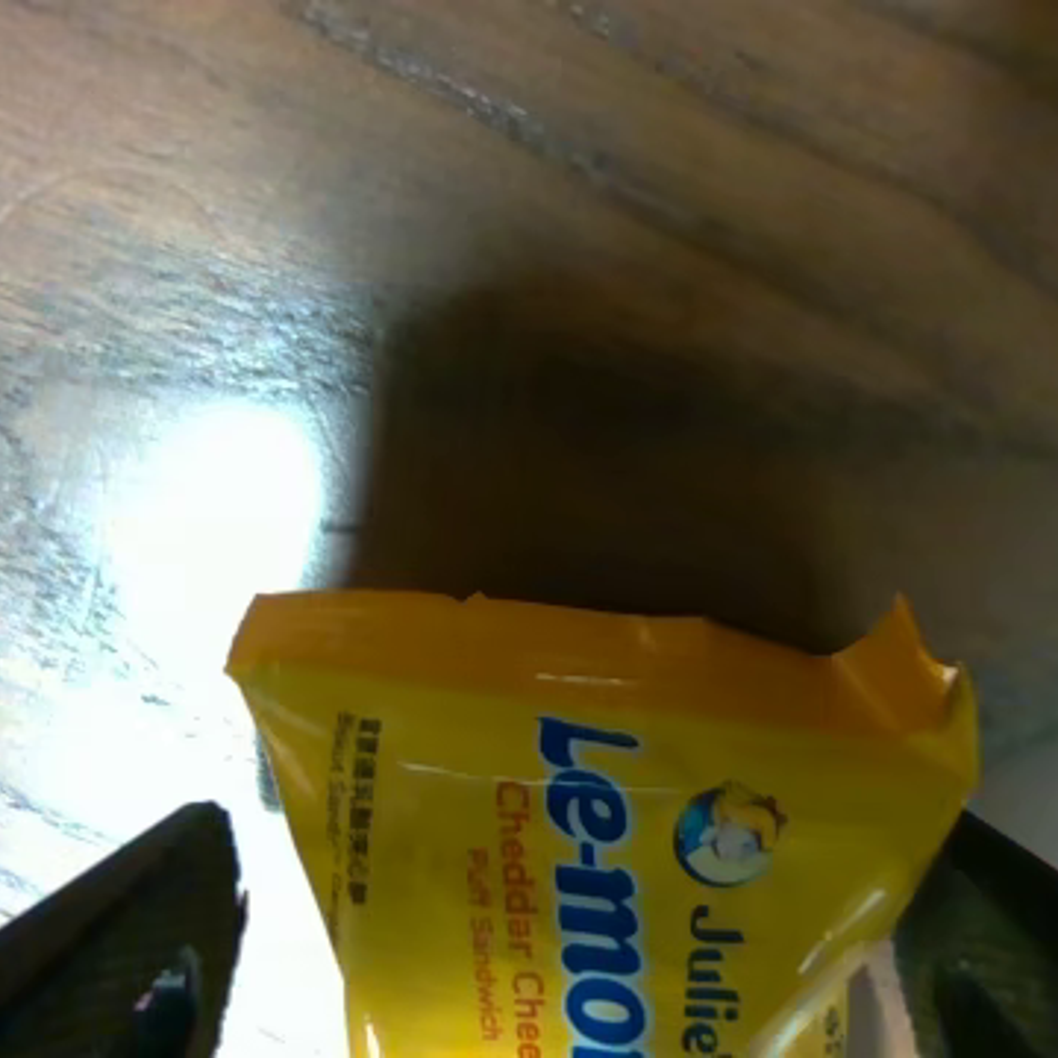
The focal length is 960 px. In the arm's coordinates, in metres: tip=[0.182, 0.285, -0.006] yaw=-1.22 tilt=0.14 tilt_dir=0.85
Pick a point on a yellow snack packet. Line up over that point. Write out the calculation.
Yellow snack packet: pixel (624, 806)
Where the gripper would land: (550, 874)
Error right in the picture ≈ 0.007 m
Error up in the picture ≈ 0.019 m
Picture right, in the arm's axes = (cos(yaw), sin(yaw)) = (cos(-1.22), sin(-1.22)) = (0.344, -0.939)
Picture up, in the arm's axes = (-sin(yaw), cos(yaw)) = (0.939, 0.344)
Move = error right × picture right + error up × picture up = 0.007 × (0.344, -0.939) + 0.019 × (0.939, 0.344) = (0.020, 0.000) m
Goal = tip + move = (0.182, 0.285) + (0.020, 0.000) = (0.202, 0.285) m
Distance to move = √(0.020² + 0.000²) = 0.02000 m
Lined up before the move (within 0.02 m)? 0.02000 ≥ 0.02, so no
